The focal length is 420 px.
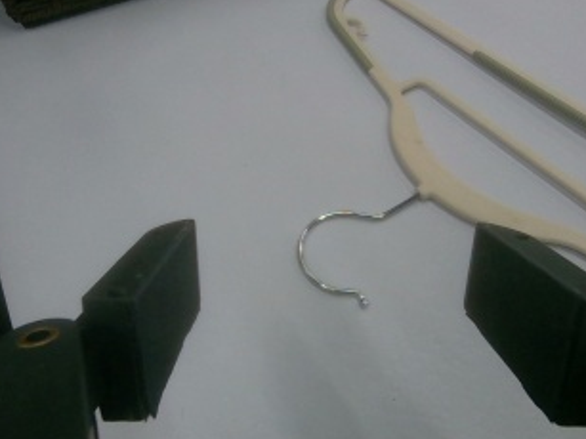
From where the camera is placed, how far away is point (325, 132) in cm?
25.3

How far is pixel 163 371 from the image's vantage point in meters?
0.078

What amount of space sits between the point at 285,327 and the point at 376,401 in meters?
0.048

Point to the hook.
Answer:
(300, 249)

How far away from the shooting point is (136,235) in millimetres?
213

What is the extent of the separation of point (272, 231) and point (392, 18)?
0.734 ft

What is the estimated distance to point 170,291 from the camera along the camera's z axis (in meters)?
0.082

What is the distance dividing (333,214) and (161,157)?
108 mm

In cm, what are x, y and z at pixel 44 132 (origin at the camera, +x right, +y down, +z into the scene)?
(-15.6, -5.4, 25.9)

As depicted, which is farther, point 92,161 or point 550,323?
point 92,161

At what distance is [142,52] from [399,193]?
0.218 metres

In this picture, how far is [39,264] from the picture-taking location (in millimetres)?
204

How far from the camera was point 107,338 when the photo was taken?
0.067 meters

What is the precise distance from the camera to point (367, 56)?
0.294m

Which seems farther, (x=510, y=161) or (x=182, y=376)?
(x=510, y=161)

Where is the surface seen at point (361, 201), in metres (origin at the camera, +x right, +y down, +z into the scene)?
(0.037, -0.010, 0.222)

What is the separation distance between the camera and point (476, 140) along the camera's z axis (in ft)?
0.812

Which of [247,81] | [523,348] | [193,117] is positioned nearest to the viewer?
[523,348]
